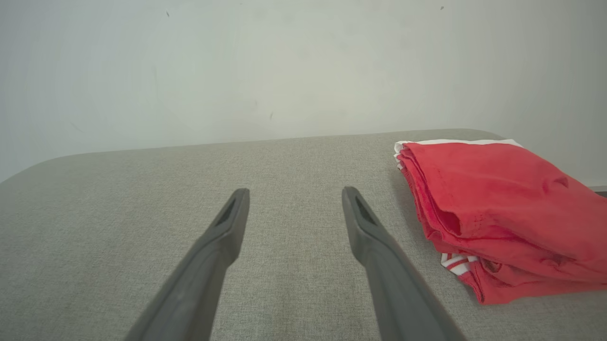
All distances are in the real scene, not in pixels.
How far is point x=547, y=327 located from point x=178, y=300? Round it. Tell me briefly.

Straight line: 25 cm.

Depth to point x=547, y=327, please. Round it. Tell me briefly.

Around 16 cm.

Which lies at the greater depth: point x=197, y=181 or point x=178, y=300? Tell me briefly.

I'd go with point x=197, y=181.

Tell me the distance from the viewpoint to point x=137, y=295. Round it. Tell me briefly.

Somewhere near 21 cm.

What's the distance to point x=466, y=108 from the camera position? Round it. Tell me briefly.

I'd say 54 cm.

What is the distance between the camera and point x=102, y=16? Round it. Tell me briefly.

That's 48 cm.

